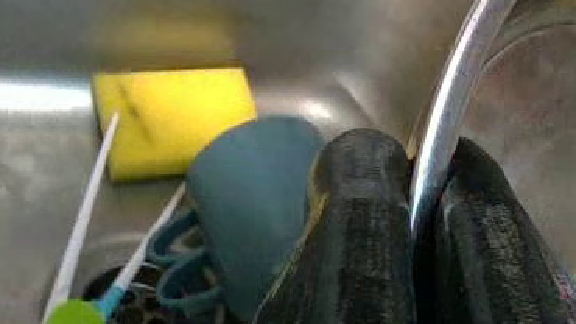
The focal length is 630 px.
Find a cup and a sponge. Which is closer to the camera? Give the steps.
Cup: pixel (246, 179), depth ≈ 31.7 cm
Sponge: pixel (173, 109), depth ≈ 37.3 cm
Depths: 31.7 < 37.3
Answer: cup
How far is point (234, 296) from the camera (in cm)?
30.3
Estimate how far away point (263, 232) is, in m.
0.307
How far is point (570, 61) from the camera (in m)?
0.156
